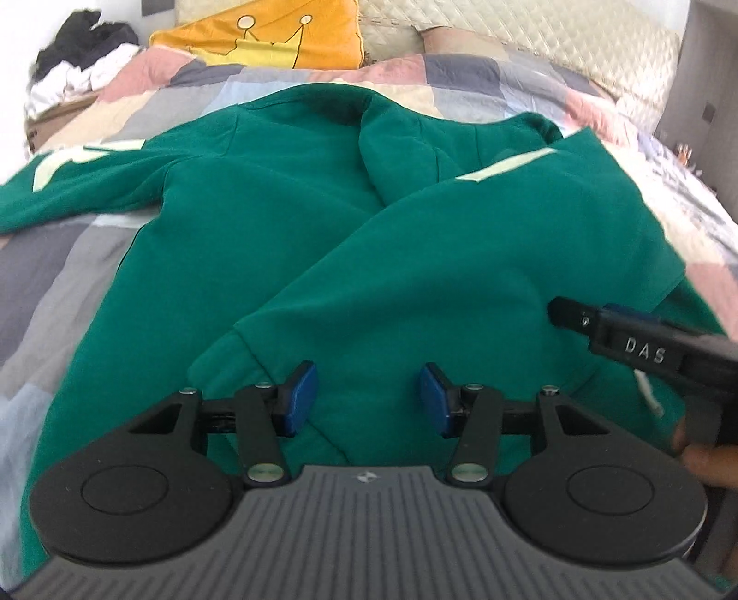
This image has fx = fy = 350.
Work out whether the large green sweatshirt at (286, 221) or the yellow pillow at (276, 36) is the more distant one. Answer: the yellow pillow
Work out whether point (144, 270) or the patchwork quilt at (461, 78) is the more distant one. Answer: the patchwork quilt at (461, 78)
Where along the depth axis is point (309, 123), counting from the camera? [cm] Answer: roughly 39.6 cm
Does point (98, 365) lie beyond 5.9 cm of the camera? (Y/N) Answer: Y
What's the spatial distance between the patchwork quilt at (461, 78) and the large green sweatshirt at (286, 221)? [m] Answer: roughly 0.610 m
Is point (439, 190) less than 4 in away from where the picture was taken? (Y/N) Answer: N
